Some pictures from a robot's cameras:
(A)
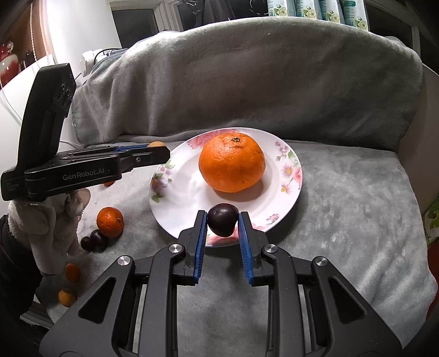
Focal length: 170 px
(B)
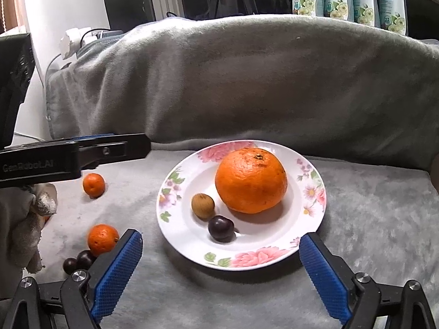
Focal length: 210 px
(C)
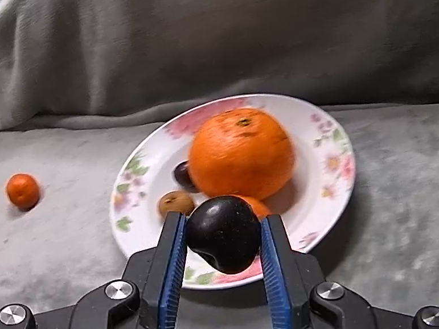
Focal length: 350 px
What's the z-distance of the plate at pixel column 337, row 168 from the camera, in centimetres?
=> 22.4 cm.
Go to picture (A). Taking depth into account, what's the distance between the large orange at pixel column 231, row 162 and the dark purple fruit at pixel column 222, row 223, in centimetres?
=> 6.8 cm.
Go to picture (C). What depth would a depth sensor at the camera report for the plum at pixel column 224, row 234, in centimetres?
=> 11.1 cm.
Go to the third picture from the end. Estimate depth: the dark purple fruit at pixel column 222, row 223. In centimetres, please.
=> 11.1 cm.
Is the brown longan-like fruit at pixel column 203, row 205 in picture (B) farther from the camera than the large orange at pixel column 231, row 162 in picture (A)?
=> Yes.
